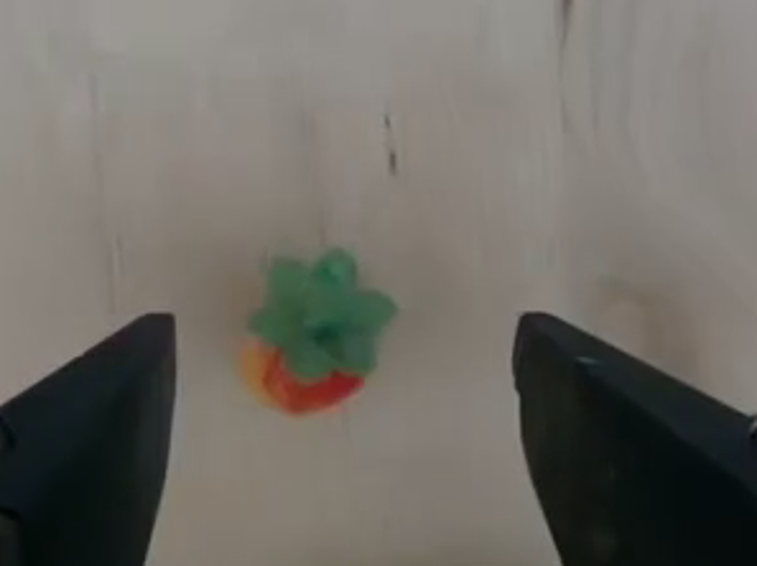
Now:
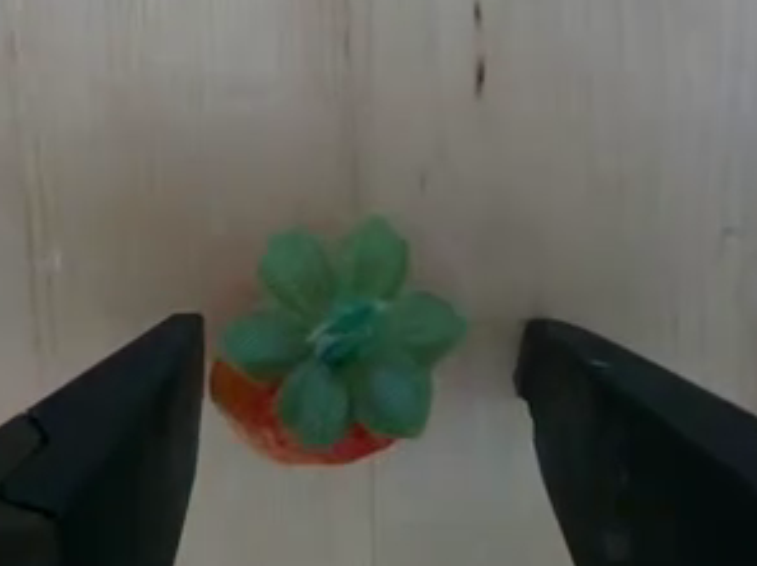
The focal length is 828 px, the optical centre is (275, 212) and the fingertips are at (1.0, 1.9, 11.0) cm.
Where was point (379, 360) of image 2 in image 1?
[344, 331]
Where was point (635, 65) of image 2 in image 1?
[485, 151]
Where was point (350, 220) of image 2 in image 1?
[320, 249]
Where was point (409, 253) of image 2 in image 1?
[357, 266]
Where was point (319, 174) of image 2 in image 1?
[298, 223]
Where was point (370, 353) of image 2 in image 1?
[338, 328]
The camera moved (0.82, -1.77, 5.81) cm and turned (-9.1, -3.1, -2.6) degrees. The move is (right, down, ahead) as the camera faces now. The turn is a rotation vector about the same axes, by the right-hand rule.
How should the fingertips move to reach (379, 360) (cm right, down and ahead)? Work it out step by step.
Match in image 1: (344, 331)
Lens distortion: small
With the camera's turn undone = (344, 331) rotated by (9.1, 3.1, 2.6) degrees = (386, 203)
Disparity in y = 203 − 360 = -157 px
Pixels from centre = 203 − 212 = -9 px
Depth = (focal length × move down − pixels from centre × move ahead) / disparity = (828 × (-1.77) − (-9) × 5.81) / (-157) = (-1465.56 − (-52.29)) / (-157) = -1413.27 / (-157) = 9.0 cm
Right of the camera = (x − centre x) × depth / focal length = (379 − 275) × 9.0 / 828 = 1.1 cm
Down from the camera = (y − centre y) × depth / focal length = (360 − 212) × 9.0 / 828 = 1.6 cm
Offset = (right, down, depth) − fingertips = (1.1, 1.6, 9.0) − (1.0, 1.9, 11.0) = (0.1, -0.3, -2.0) cm
Would closing now pinch that exact spot? yes
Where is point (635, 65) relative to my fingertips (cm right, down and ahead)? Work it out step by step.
Match in image 1: (485, 151)
Lens distortion: small
With the camera's turn undone = (485, 151) rotated by (9.1, 3.1, 2.6) degrees = (545, 25)
Disparity in x = 545 − 635 = -90 px
Pixels from centre = 545 − 275 = 270 px
Depth = (focal length × move right − pixels from centre × move ahead) / disparity = (828 × 0.82 − 270 × 5.81) / (-90) = (678.96 − 1568.7) / (-90) = -889.74 / (-90) = 9.9 cm
Right of the camera = (x − centre x) × depth / focal length = (635 − 275) × 9.9 / 828 = 4.3 cm
Down from the camera = (y − centre y) × depth / focal length = (65 − 212) × 9.9 / 828 = -1.8 cm
Offset = (right, down, depth) − fingertips = (4.3, -1.8, 9.9) − (1.0, 1.9, 11.0) = (3.3, -3.7, -1.1) cm
Would closing now pinch that exact spot? no
